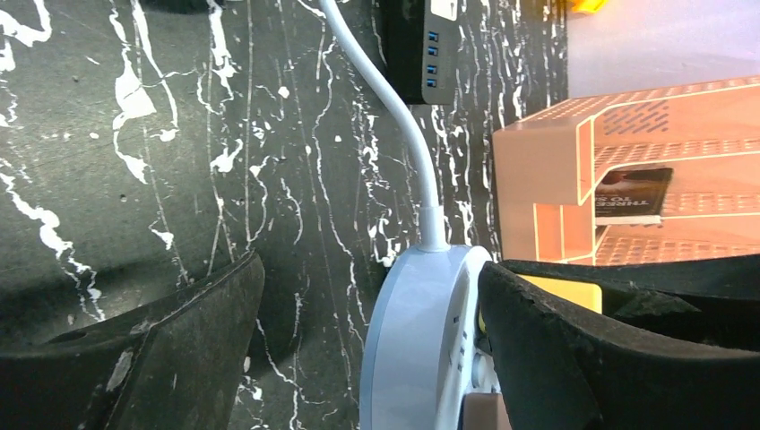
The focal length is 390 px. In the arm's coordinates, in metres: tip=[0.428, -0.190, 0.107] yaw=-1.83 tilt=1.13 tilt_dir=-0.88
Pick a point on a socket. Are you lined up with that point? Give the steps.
Socket: pixel (412, 340)
Spot straight below the gripper: (238, 246)
Error right in the picture ≈ -0.008 m (measured in the arm's xy plane; from this camera angle, the point appears right of the landing spot)
Error up in the picture ≈ -0.022 m
Picture right, in the arm's axes = (cos(yaw), sin(yaw)) = (cos(-1.83), sin(-1.83)) = (-0.256, -0.967)
Picture up, in the arm's axes = (-sin(yaw), cos(yaw)) = (0.967, -0.256)
Move = error right · picture right + error up · picture up = -0.008 · (-0.256, -0.967) + (-0.022) · (0.967, -0.256) = (-0.019, 0.013) m
New position = tip + move = (0.428, -0.190) + (-0.019, 0.013) = (0.409, -0.177) m
Length of the move = √((-0.019)² + 0.013²) = 0.023 m
Lined up (within 0.02 m)? 0.023 ≥ 0.02, so no
